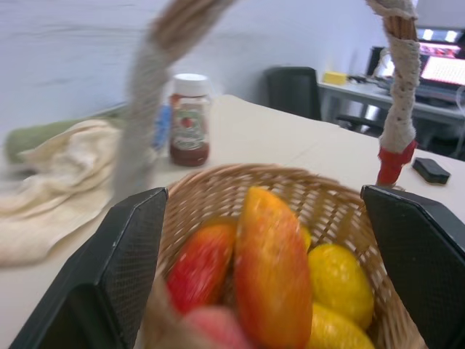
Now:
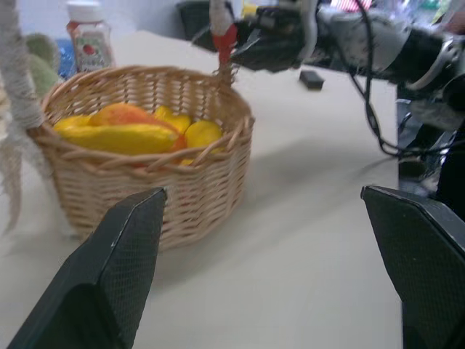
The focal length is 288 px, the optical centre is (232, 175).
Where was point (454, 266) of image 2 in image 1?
on the gripper
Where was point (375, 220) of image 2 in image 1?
on the gripper
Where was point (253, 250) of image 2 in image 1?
out of view
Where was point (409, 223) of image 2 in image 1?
on the gripper
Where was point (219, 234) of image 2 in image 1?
out of view
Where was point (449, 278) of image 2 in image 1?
on the gripper
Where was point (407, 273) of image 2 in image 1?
on the gripper
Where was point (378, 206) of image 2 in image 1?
on the gripper
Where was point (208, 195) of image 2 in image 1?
out of view
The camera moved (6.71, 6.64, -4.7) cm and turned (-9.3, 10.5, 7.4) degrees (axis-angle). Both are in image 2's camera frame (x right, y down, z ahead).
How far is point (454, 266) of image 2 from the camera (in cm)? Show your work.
Same point in image 1: it moves with the camera, so can't triangulate
Estimated depth ≈ 6.0 cm
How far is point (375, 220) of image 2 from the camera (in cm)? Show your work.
Same point in image 1: it moves with the camera, so can't triangulate
Estimated depth ≈ 9.3 cm
